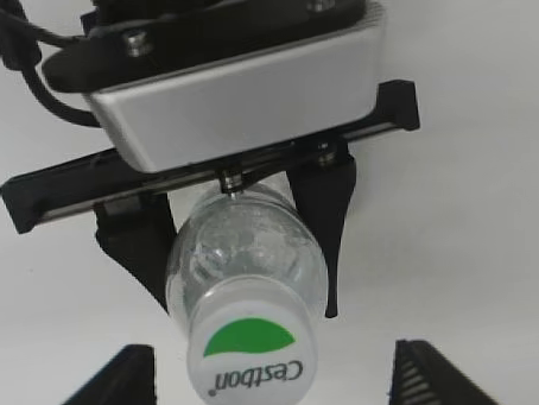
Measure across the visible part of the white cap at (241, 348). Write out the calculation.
Actual span ≈ 3.1 cm
Opposite edges: (189, 348), (316, 348)
Span in the image = 316 − 189 = 127 px
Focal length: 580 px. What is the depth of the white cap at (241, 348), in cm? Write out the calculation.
Distance from the camera = focal length × actual span / span in the image = 580 × 3.1 / 127 = 14.2 cm
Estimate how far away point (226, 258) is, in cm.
18.8
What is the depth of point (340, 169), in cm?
22.1
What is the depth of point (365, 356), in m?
0.331
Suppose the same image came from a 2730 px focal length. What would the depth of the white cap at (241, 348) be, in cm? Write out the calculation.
Distance from the camera = focal length × actual span / span in the image = 2730 × 3.1 / 127 = 66.6 cm
